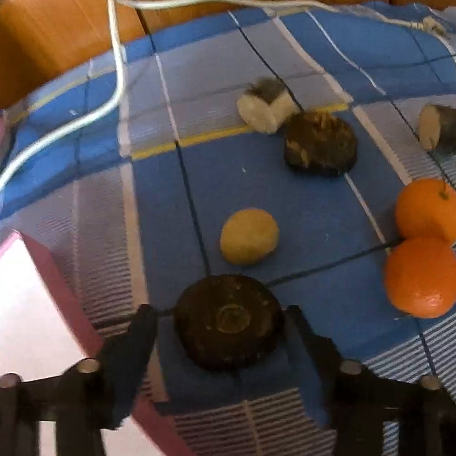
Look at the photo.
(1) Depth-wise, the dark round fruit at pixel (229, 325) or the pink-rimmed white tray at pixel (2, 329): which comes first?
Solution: The dark round fruit.
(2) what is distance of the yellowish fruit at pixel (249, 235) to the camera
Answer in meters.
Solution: 0.131 meters.
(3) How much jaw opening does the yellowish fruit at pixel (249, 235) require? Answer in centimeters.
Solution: 2.8 centimeters.
